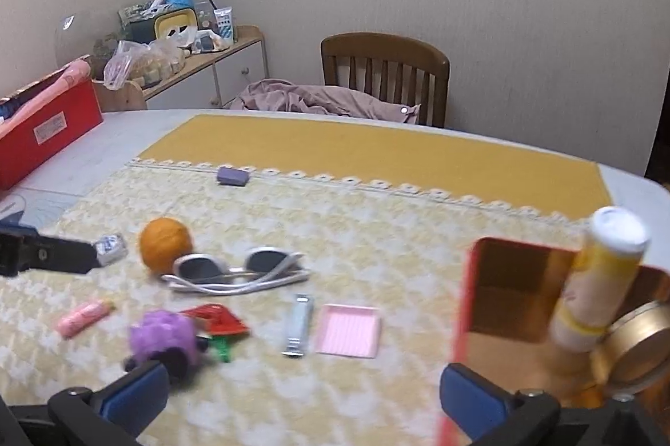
When painting this scene from back to front, would the purple toy at <160, 330> be painted before the small purple block at <234, 177>? -> no
Reading the photo right to left like a line of Arabic text, do you come to the purple toy at <160, 330> before or after the photo's centre? -> after
Suppose you list the objects from nearest to farthest relative to the camera. Is the purple toy at <160, 330> listed earlier than the small purple block at <234, 177>? -> yes
